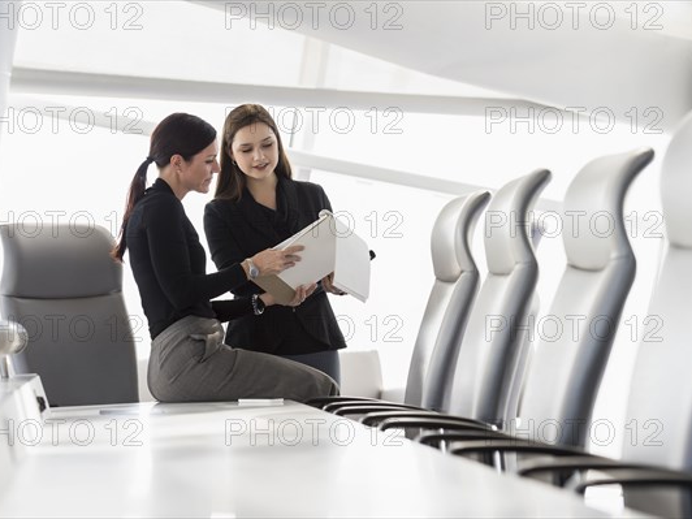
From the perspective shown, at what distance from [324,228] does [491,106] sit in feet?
16.3

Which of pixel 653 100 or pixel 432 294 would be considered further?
pixel 653 100

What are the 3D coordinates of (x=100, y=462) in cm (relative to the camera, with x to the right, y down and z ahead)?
(-54, 44, 237)

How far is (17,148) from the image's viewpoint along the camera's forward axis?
26.4 ft

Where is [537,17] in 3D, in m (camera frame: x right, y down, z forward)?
(1.35, -1.70, 7.59)

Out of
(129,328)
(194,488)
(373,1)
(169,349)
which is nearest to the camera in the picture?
(194,488)

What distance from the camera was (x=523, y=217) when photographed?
375cm

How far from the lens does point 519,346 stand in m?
3.78

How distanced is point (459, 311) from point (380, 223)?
4481 mm

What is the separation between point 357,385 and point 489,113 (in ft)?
8.78

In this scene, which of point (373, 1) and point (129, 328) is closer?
point (129, 328)

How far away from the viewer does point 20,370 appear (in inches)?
179

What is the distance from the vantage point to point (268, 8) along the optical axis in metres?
6.40

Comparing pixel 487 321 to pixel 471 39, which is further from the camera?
pixel 471 39

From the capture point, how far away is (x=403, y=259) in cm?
946

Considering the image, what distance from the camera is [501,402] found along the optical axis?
12.3ft

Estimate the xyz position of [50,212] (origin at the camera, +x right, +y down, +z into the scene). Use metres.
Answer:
(-2.23, -0.35, 8.15)

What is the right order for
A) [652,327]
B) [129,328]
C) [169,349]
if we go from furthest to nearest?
[129,328] > [169,349] > [652,327]

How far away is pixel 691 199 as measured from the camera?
2542 mm

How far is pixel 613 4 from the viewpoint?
8113 millimetres

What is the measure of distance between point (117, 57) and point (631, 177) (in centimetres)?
530

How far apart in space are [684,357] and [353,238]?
1.93m

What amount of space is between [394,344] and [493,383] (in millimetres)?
5842
